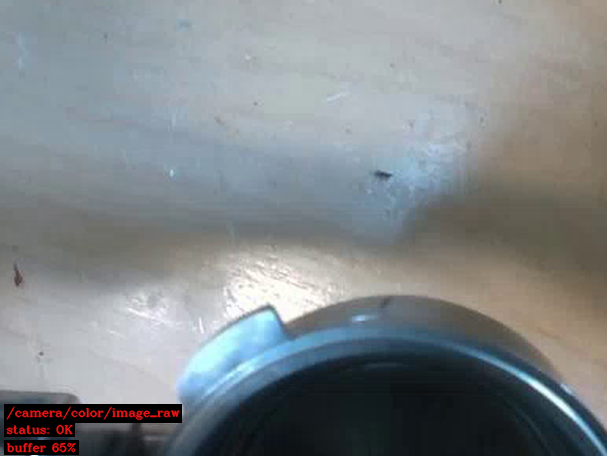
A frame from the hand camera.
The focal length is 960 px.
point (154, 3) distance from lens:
9.7in
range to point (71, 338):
10.5in
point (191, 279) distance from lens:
10.0in
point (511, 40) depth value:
8.8in
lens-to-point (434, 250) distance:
9.3in
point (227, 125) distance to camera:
9.6in
